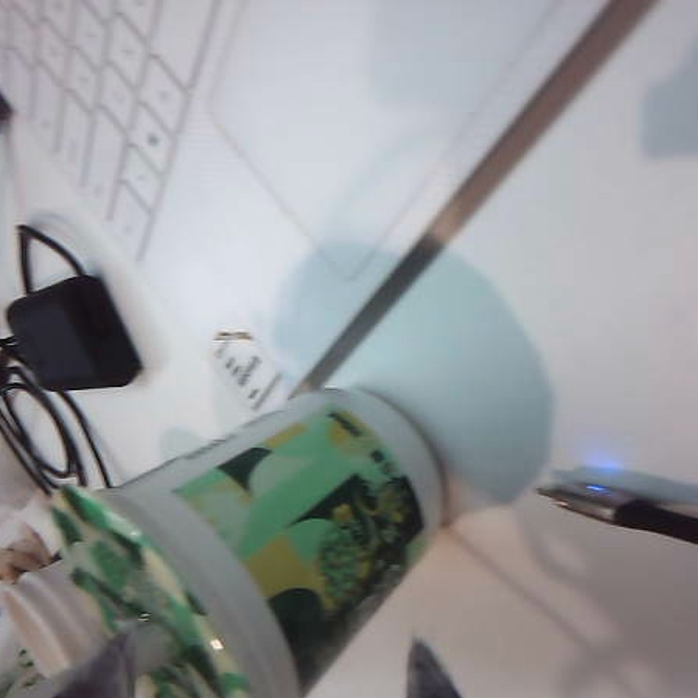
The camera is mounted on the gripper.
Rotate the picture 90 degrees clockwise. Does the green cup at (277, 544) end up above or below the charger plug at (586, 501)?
above
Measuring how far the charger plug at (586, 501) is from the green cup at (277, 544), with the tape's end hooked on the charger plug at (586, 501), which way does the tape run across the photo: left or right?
left
